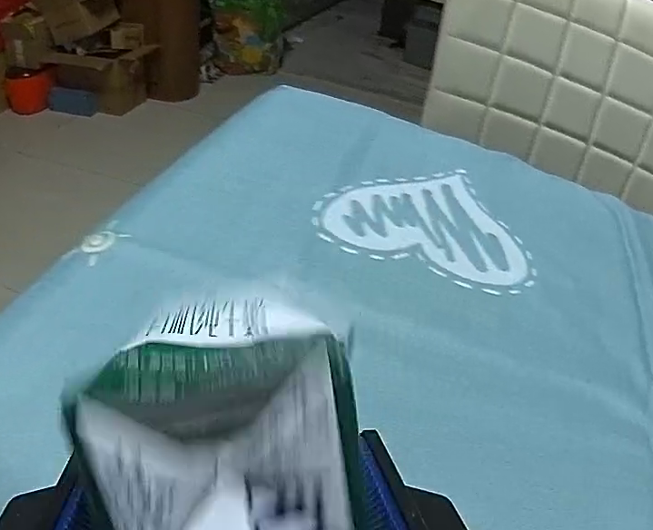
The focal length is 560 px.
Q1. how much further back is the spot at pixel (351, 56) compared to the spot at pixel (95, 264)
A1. 259.1 centimeters

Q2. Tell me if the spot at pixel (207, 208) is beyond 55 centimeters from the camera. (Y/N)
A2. N

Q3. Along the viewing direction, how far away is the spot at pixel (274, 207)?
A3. 40.1 centimeters

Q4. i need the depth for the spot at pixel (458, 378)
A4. 30.5 centimeters

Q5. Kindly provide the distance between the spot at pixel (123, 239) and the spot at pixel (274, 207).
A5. 11.0 centimeters

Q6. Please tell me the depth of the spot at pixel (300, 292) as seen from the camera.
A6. 33.8 centimeters

